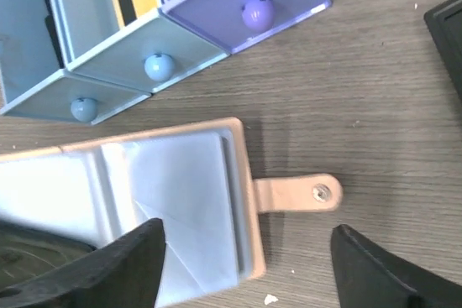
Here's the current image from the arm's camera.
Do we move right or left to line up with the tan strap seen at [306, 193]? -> Right
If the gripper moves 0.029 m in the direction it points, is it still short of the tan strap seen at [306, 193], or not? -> Yes
